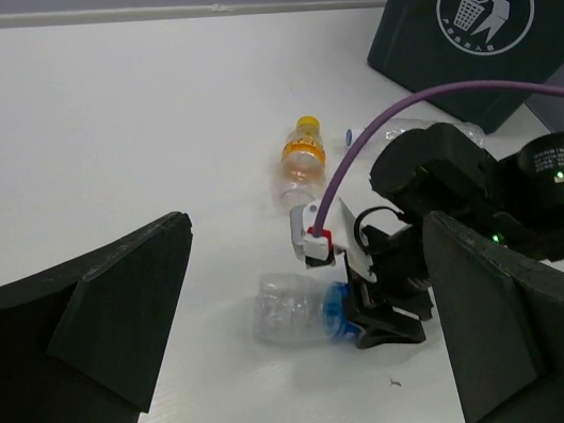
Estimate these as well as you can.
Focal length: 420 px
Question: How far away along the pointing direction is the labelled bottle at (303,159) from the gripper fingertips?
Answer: Ignoring sideways offset, the labelled bottle at (303,159) is ahead of the fingertips along the gripper's pointing direction by 26 centimeters.

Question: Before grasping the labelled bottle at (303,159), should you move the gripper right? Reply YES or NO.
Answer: NO

